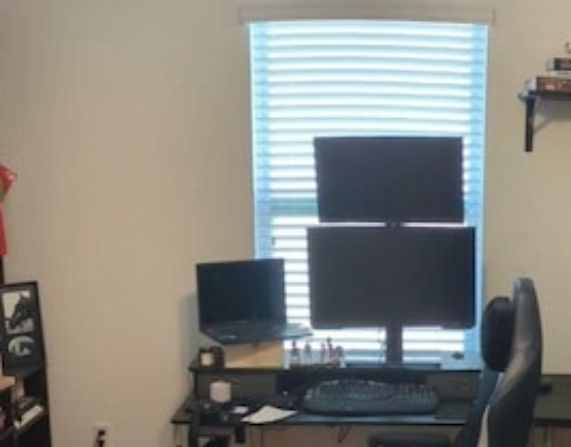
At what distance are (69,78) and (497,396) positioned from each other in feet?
7.03

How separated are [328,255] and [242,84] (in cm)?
76

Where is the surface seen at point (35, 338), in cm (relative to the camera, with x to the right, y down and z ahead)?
(-97, 46, 341)

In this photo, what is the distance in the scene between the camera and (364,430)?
330 cm

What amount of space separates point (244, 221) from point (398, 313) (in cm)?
73

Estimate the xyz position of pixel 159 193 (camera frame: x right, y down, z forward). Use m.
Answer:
(-0.47, -0.11, 3.32)

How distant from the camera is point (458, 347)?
3228 millimetres

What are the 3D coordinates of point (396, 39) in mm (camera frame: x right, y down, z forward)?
(435, -705, 3168)

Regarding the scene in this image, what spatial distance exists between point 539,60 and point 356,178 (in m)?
0.86

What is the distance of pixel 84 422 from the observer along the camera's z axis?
3.50 metres

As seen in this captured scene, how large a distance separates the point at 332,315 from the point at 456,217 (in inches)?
22.6

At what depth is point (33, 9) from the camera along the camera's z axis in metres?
3.32

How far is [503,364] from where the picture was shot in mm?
2192

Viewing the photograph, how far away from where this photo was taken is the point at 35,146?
11.1ft

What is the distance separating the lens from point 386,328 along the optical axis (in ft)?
9.78

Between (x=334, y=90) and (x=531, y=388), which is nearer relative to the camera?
(x=531, y=388)

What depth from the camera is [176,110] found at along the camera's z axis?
3.27 m

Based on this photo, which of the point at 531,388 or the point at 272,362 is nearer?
the point at 531,388

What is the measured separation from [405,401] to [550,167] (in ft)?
3.54

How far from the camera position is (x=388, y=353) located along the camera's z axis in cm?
300
